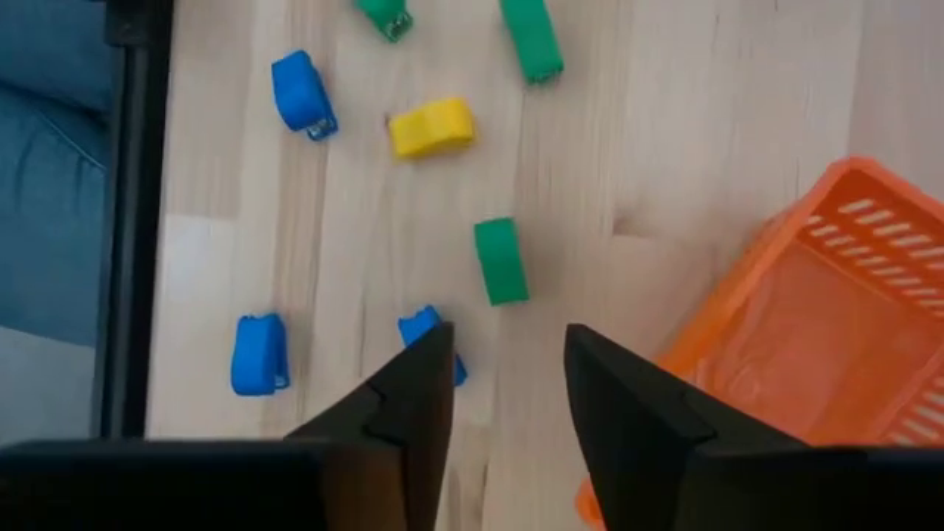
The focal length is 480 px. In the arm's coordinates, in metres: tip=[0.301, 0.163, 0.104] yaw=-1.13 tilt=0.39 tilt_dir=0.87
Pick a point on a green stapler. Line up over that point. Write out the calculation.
Green stapler: at (502, 261)
Spot straight below the gripper: (534, 304)
Offset right in the image ~ -0.013 m
Offset up in the image ~ 0.020 m
Image right, in the arm's axes = (cos(yaw), sin(yaw)) = (cos(-1.13), sin(-1.13)) = (0.427, -0.904)
Image up, in the arm's axes = (-sin(yaw), cos(yaw)) = (0.904, 0.427)
Move = offset right * image right + offset up * image up = -0.013 * (0.427, -0.904) + 0.020 * (0.904, 0.427) = (0.013, 0.020) m
Goal = tip + move = (0.301, 0.163) + (0.013, 0.020) = (0.314, 0.183) m
Length of the move = sqrt(0.013**2 + 0.020**2) = 0.024 m
Already lined up (within 0.02 m)? 0.024 >= 0.02, so no
